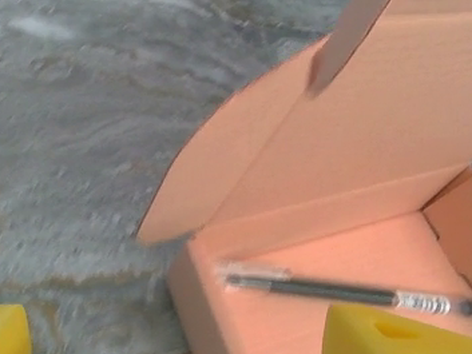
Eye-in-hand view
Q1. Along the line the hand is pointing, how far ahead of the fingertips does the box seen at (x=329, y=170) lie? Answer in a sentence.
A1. Depth-wise, along the approach, the box seen at (x=329, y=170) lies in front of the fingers by 0.093 m.

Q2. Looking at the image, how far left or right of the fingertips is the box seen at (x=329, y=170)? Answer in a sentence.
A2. Seen from the wrist camera, the box seen at (x=329, y=170) is offset from the fingertips by 0.054 m to the right.

